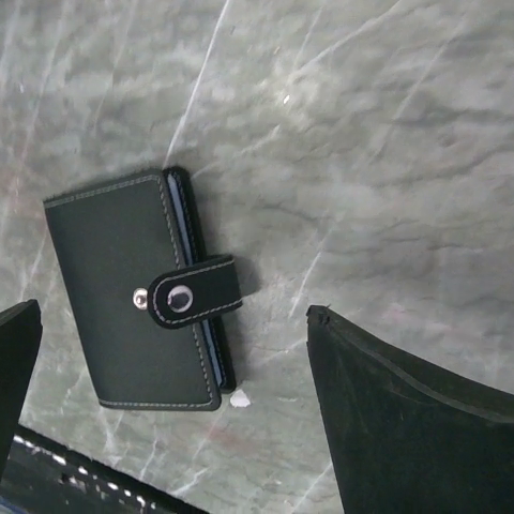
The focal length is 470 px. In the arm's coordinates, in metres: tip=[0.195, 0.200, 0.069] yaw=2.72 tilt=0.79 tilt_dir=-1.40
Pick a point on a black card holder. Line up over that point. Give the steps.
Black card holder: pixel (152, 291)
Going straight down, the gripper lands at: (218, 284)
Error right in the image ≈ -0.017 m
Error up in the image ≈ 0.000 m
Image right, in the arm's axes = (cos(yaw), sin(yaw)) = (cos(2.72), sin(2.72)) = (-0.912, 0.409)
Image up, in the arm's axes = (-sin(yaw), cos(yaw)) = (-0.409, -0.912)
Move = error right · image right + error up · image up = -0.017 · (-0.912, 0.409) + 0.000 · (-0.409, -0.912) = (0.016, -0.007) m
New position = tip + move = (0.195, 0.200) + (0.016, -0.007) = (0.211, 0.193) m
Length of the move = √(0.016² + (-0.007)²) = 0.017 m
Lined up already (within 0.02 m)? 0.017 < 0.02, so yes
